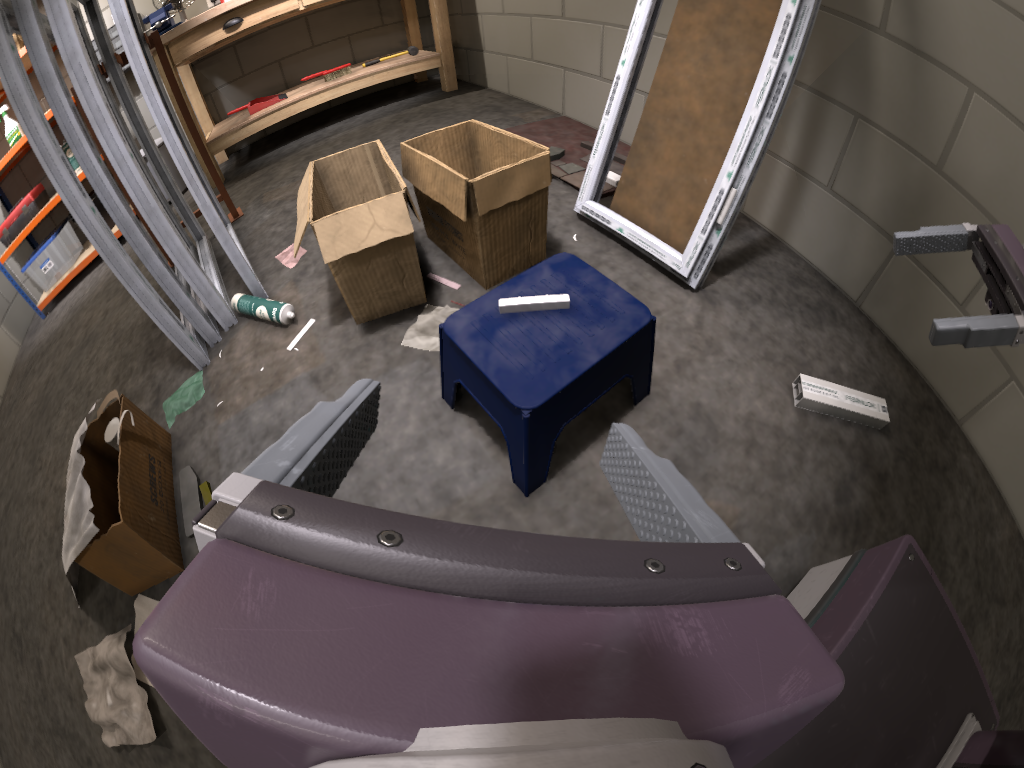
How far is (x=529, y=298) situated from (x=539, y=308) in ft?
0.06

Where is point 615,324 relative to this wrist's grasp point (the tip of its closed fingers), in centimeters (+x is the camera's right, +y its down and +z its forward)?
(14.1, -9.6, 30.9)

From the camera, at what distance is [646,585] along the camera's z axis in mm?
63

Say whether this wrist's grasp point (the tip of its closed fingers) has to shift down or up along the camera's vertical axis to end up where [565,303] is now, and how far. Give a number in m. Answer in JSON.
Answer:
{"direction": "up", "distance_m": 0.125}

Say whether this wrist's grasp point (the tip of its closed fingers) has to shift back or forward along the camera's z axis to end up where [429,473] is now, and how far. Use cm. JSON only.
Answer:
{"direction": "forward", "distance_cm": 42.4}

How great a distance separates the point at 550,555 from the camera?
0.223 feet

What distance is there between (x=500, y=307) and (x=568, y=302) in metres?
0.09

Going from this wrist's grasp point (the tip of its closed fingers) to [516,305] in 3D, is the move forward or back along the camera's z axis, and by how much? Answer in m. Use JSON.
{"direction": "forward", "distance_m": 0.318}

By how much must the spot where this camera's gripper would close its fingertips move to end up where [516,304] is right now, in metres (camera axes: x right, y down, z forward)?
(0.014, -0.122, 0.317)

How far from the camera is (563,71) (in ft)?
4.09

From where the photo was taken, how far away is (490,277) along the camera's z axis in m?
0.80

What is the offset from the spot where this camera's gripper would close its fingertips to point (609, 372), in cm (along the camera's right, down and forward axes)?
(13.6, -3.5, 32.5)

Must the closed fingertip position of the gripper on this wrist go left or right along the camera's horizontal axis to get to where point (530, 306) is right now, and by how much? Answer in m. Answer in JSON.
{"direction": "right", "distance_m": 0.032}

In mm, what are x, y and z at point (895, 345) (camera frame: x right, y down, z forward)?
(1009, -101, 687)

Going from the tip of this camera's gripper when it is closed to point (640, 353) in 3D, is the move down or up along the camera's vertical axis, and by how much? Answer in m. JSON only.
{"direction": "up", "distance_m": 0.063}

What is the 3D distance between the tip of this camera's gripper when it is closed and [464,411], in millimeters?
488

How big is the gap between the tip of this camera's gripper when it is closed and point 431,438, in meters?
0.48

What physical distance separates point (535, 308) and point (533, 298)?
1.3 cm

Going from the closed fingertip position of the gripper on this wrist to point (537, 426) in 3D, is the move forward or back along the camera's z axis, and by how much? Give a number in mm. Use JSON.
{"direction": "forward", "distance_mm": 284}

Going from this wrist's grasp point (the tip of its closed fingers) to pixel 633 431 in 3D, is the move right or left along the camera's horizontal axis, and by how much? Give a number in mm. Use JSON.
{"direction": "right", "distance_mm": 65}
